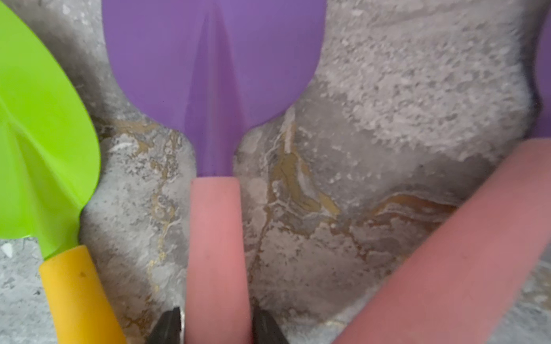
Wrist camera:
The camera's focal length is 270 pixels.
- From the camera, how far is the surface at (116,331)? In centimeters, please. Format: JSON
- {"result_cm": 8.7}
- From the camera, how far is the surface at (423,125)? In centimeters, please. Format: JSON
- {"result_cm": 10.7}
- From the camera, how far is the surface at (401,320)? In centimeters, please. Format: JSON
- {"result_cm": 8.4}
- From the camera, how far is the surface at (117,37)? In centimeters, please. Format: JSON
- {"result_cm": 7.9}
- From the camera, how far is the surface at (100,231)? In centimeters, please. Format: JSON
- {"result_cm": 9.7}
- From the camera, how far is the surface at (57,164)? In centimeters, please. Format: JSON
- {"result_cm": 8.7}
